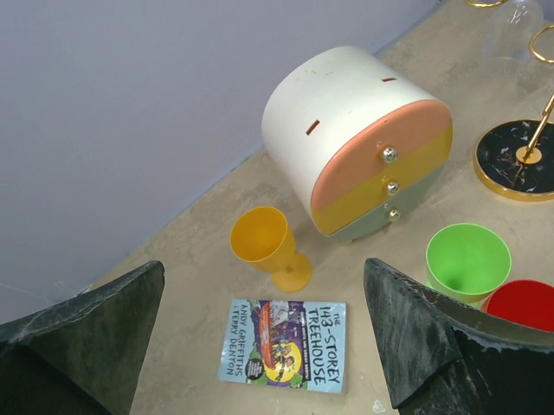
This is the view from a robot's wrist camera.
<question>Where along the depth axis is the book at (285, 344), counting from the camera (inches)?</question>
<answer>About 20.6 in.</answer>
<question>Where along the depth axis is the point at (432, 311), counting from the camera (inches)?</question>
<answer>About 3.4 in.</answer>
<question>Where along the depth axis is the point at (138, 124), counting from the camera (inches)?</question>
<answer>About 23.3 in.</answer>
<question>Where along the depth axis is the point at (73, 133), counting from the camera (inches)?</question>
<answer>About 21.2 in.</answer>
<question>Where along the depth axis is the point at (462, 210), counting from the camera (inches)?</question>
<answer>About 22.0 in.</answer>
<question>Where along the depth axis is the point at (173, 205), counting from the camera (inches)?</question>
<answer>About 29.3 in.</answer>
